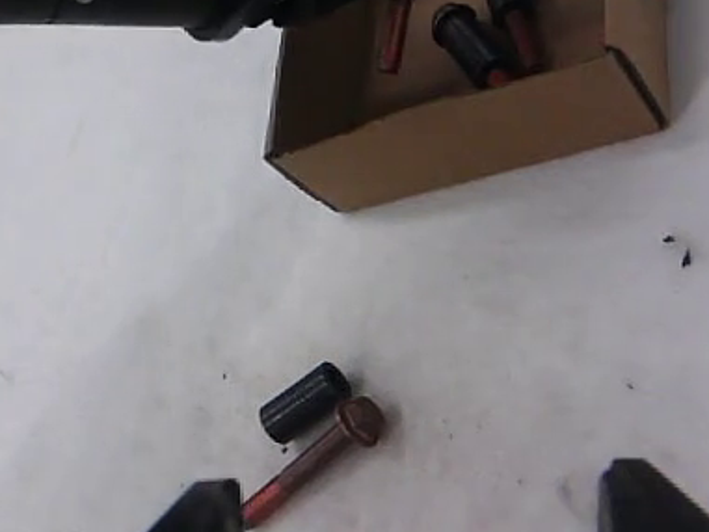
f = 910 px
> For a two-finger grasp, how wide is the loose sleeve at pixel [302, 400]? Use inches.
Roughly 0.7 in
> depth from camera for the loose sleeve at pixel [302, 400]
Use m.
Roughly 0.343 m
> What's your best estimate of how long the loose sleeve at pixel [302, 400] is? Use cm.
Roughly 3.6 cm
